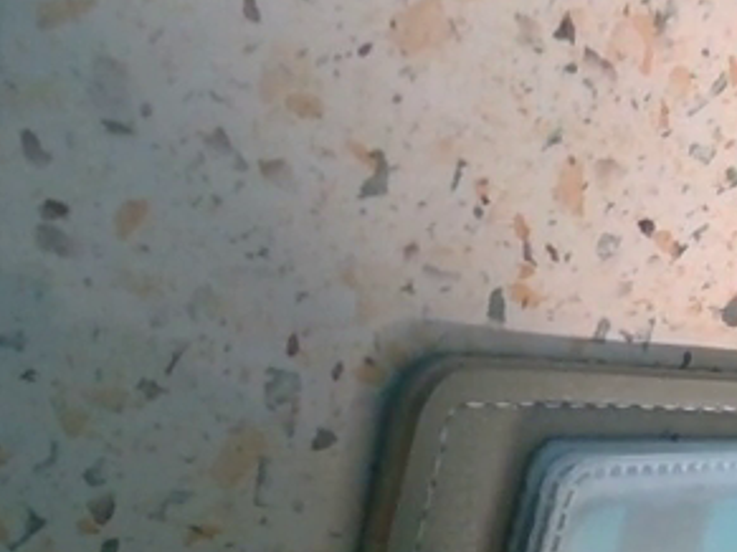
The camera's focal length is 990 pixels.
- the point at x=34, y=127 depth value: 6.3 cm.
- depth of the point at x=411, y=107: 7.7 cm.
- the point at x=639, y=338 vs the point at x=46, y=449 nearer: The point at x=46, y=449.
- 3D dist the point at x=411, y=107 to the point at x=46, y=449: 3.7 cm.
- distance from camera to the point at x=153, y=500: 7.3 cm.
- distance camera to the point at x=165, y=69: 6.7 cm.
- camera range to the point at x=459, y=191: 8.1 cm.
